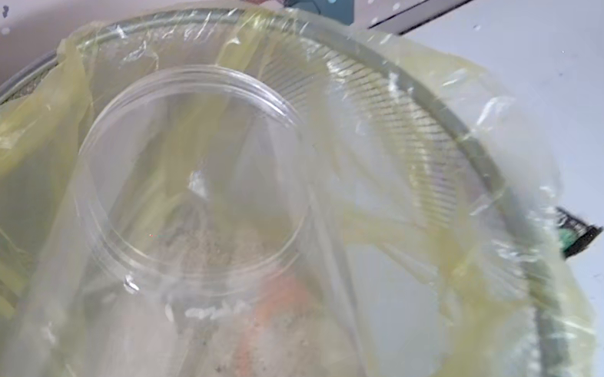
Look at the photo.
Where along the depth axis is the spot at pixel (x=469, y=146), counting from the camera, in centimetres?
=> 22.8 cm
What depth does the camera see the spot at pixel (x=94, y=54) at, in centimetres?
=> 24.9 cm
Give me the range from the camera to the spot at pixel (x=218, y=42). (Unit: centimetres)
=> 26.0 cm
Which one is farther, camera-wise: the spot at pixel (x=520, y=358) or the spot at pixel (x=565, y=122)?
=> the spot at pixel (x=565, y=122)
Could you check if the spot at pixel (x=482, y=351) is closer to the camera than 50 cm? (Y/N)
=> Y
